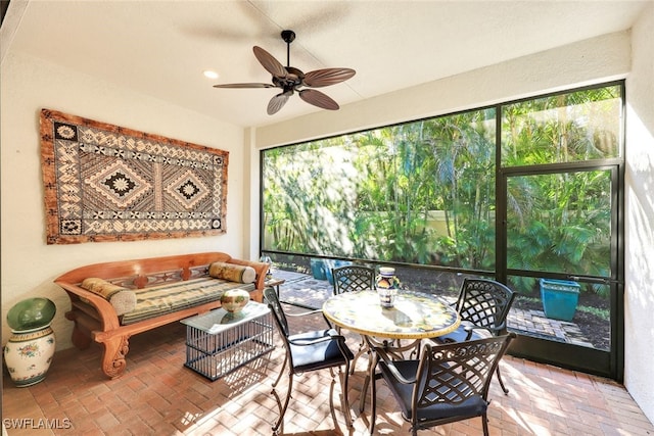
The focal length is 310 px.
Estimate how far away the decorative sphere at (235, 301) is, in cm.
294.5
